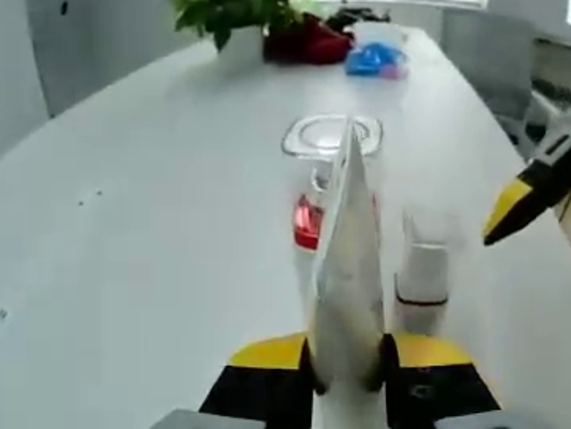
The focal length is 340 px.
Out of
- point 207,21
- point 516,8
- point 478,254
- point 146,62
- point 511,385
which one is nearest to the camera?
point 511,385

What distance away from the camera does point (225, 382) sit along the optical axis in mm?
88

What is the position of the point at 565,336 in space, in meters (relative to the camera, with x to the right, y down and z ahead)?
(0.217, 0.105, 0.185)

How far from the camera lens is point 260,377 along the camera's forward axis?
90mm

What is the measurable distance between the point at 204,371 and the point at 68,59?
125.98 inches

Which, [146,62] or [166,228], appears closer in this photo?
[166,228]

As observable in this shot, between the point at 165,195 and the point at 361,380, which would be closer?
the point at 361,380

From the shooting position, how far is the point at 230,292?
0.282 meters

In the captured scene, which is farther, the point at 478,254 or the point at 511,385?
the point at 478,254

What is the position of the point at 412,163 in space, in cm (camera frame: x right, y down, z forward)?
(16.3, -6.5, 41.0)

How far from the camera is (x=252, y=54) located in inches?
33.28

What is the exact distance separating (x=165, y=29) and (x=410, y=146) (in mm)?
2407

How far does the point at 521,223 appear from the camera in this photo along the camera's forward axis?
177mm

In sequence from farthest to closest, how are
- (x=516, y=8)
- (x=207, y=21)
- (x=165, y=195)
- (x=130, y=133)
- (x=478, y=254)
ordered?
1. (x=516, y=8)
2. (x=207, y=21)
3. (x=130, y=133)
4. (x=165, y=195)
5. (x=478, y=254)

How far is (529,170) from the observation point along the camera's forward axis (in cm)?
17.9

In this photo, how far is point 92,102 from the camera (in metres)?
0.885

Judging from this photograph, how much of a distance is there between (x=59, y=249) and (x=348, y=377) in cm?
39.4

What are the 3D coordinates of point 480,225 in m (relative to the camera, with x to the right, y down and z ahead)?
(0.199, 0.014, 0.304)

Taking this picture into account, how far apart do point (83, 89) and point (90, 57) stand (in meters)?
0.320

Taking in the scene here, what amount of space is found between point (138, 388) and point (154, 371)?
0.020 meters

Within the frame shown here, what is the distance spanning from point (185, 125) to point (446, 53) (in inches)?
48.48

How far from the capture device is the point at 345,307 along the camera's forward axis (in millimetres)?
84

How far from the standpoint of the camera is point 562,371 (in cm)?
16.5
